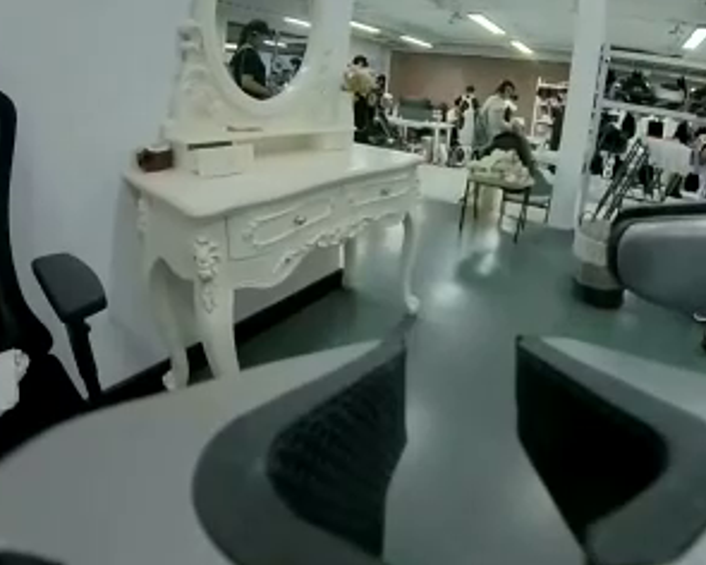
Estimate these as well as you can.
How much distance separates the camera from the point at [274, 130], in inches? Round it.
Estimated at 47 in.
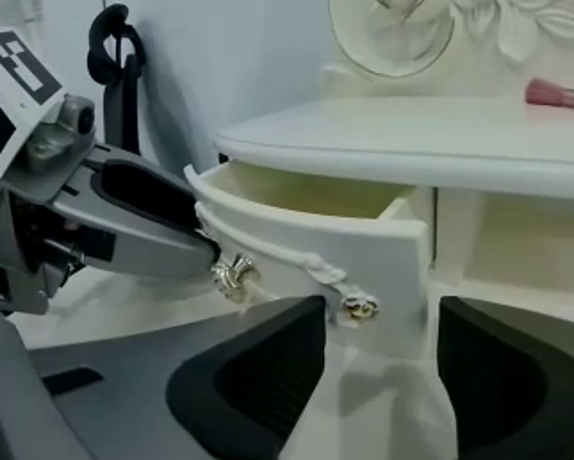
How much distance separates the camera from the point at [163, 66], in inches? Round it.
Estimated at 24 in.
